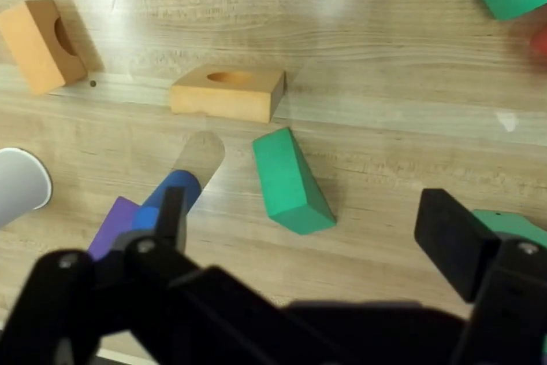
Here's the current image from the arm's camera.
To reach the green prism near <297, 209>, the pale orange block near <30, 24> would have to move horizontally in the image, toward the right.
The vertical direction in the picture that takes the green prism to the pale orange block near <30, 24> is up.
